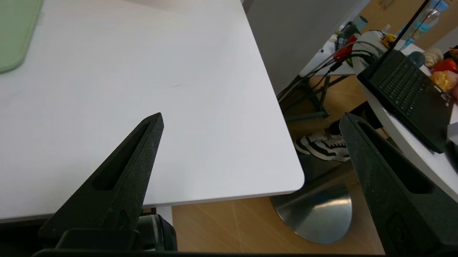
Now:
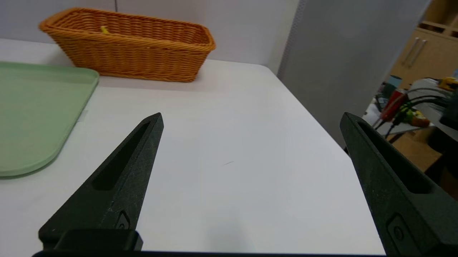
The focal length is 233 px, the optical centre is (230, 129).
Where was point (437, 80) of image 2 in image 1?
[383, 35]
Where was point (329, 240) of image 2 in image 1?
[236, 151]
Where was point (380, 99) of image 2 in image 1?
[340, 39]
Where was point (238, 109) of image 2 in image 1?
[195, 36]
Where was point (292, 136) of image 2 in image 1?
[236, 71]
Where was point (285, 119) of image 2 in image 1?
[235, 52]
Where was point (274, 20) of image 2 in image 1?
out of view
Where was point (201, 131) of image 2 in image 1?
[157, 54]
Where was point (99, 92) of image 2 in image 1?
out of view
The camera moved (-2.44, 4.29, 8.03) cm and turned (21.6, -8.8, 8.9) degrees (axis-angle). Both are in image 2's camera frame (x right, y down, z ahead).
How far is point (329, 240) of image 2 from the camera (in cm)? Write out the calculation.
Same point in image 1: (236, 151)
Lens distortion: small
Without the rotation = (236, 151) rotated by (-21.6, 8.8, -8.9) degrees = (287, 244)
Shift in x = 287 - 329 = -42 px
Pixels from centre = 287 - 230 = 57 px
Depth = (focal length * move right - pixels from centre * move ahead) / shift = (233 * (-2.44) - 57 * 8.03) / (-42) = (-568.52 - 457.71) / (-42) = -1026.23 / (-42) = 24.4 cm
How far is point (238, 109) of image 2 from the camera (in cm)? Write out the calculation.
Same point in image 1: (195, 36)
Lens distortion: small
Without the rotation = (195, 36) rotated by (-21.6, 8.8, -8.9) degrees = (226, 132)
Shift in y = 132 - 109 = 23 px
Pixels from centre = 132 - 129 = 3 px
Depth = (focal length * move down - pixels from centre * move ahead) / shift = (233 * 4.29 - 3 * 8.03) / 23 = (999.57 - 24.09) / 23 = 975.48 / 23 = 42.4 cm
